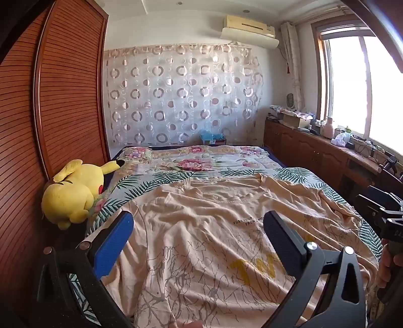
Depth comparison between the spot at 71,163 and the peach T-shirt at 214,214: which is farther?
the spot at 71,163

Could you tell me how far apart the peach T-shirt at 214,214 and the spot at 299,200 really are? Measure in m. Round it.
0.22 metres

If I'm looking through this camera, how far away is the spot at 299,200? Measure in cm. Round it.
32 centimetres

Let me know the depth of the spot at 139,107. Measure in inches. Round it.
73 inches

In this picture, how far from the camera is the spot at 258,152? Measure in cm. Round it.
144 centimetres

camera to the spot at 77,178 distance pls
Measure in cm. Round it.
54 centimetres

